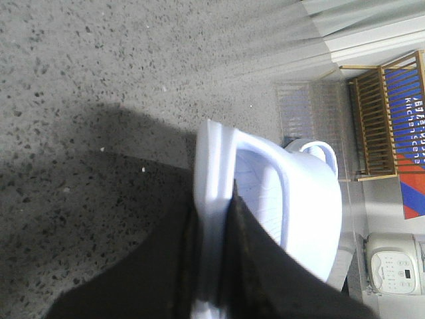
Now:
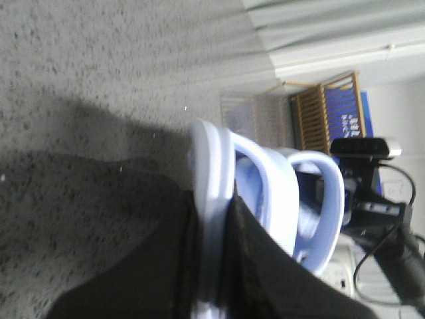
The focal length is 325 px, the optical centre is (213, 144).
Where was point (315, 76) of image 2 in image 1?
[375, 58]
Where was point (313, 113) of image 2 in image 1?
[373, 97]
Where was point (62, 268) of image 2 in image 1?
hidden
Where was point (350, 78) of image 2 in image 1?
[413, 57]
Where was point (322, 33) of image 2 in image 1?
[380, 14]
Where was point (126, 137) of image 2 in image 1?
hidden
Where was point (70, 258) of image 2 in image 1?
hidden
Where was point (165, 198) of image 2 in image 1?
hidden
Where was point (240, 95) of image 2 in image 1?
[294, 83]
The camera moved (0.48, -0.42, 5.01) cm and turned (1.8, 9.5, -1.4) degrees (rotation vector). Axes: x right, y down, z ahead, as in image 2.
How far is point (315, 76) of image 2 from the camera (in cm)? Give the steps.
In image 1: (375, 58)
Lens distortion: small
Without the rotation = (375, 58) rotated by (-1.8, -9.5, 1.4) degrees = (313, 77)
Disparity in x = 313 - 315 = -2 px, too small to triangulate
Depth by eye ≈ 117.4 cm
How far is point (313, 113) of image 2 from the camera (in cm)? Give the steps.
In image 1: (373, 97)
Lens distortion: small
Without the rotation = (373, 97) rotated by (-1.8, -9.5, 1.4) degrees = (311, 113)
Disparity in x = 311 - 313 = -2 px, too small to triangulate
Depth by eye ≈ 133.2 cm
